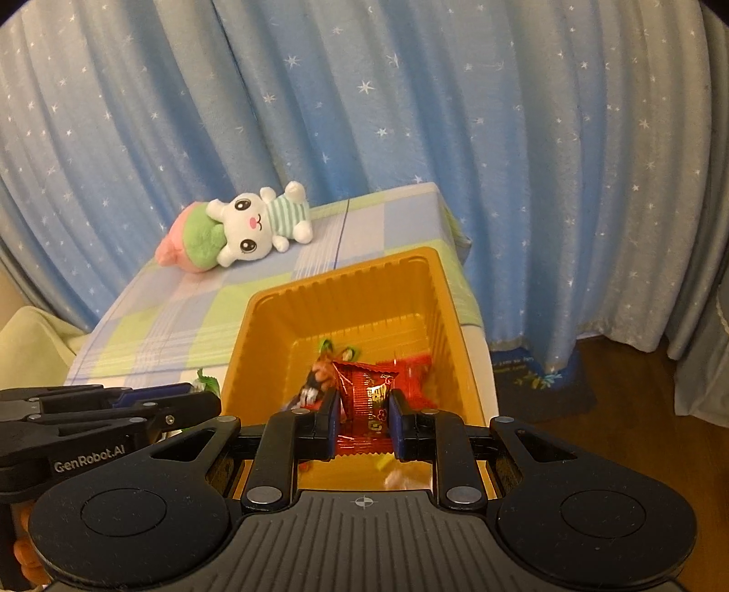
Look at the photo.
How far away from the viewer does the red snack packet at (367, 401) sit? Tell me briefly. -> Looks like 14.0 cm.
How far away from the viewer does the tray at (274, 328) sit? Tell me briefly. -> Looks like 38.8 cm.
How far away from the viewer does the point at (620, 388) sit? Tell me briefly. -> Looks like 91.7 cm.
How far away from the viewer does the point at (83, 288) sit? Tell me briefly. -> Looks like 105.4 cm.
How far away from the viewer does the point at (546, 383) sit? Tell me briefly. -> Looks like 104.3 cm.
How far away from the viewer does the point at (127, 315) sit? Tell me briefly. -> Looks like 64.2 cm.
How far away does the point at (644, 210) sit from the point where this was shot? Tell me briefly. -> Maybe 70.1 cm.
